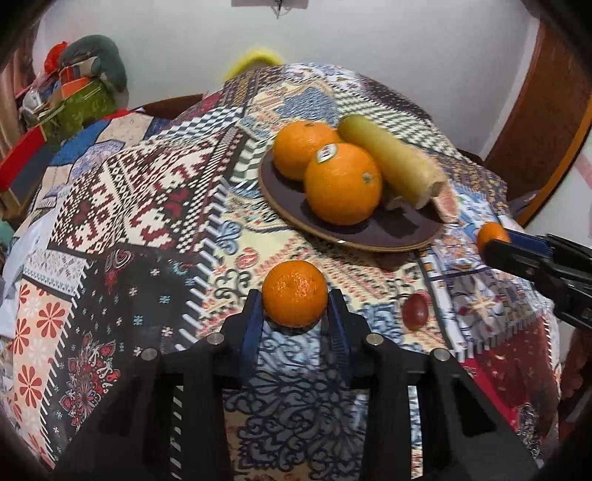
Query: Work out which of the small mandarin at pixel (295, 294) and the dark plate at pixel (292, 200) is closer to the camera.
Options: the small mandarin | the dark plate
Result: the small mandarin
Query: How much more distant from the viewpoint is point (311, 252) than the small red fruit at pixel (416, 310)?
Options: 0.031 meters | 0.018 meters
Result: 0.031 meters
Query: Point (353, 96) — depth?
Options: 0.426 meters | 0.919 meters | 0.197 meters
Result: 0.426 meters
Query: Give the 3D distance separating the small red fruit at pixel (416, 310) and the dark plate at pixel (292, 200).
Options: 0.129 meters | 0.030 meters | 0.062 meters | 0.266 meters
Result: 0.129 meters
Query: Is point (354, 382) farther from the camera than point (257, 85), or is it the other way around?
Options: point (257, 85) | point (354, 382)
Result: point (257, 85)
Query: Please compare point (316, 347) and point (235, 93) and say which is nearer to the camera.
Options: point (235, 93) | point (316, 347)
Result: point (316, 347)
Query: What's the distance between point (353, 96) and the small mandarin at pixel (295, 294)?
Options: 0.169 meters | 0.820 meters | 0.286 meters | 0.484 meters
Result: 0.484 meters
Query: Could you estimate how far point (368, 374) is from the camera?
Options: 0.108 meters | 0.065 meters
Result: 0.065 meters
